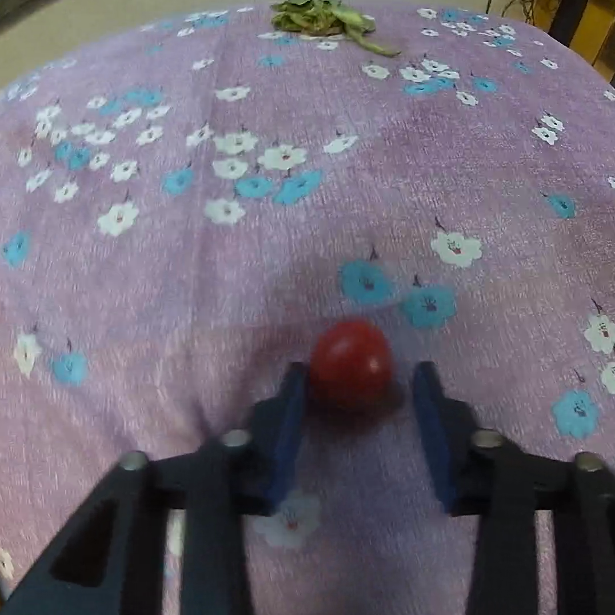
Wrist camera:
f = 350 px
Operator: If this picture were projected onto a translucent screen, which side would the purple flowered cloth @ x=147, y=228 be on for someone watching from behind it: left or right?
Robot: right
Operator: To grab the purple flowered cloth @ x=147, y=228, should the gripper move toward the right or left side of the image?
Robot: left
